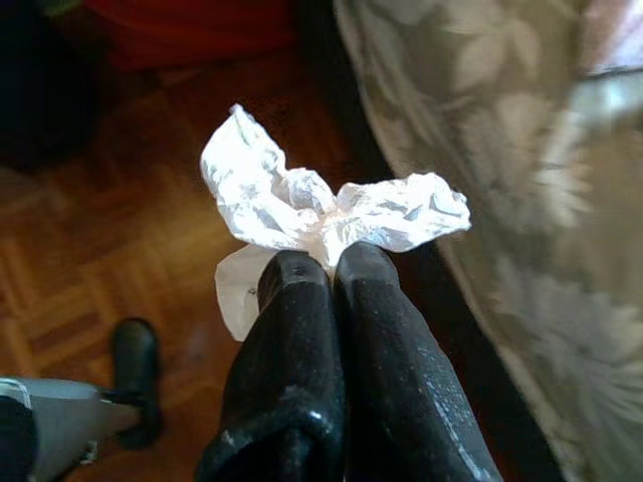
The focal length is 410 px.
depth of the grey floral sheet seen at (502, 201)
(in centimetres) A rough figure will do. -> Approximately 31 centimetres
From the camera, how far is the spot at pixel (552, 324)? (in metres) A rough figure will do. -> Approximately 0.34 metres
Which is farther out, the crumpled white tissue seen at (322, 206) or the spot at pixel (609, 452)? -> The spot at pixel (609, 452)
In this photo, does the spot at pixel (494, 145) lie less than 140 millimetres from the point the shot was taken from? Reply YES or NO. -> NO
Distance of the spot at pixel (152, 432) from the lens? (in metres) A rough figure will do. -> Approximately 0.65 metres
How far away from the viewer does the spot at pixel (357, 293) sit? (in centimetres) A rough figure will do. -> Approximately 7 centimetres
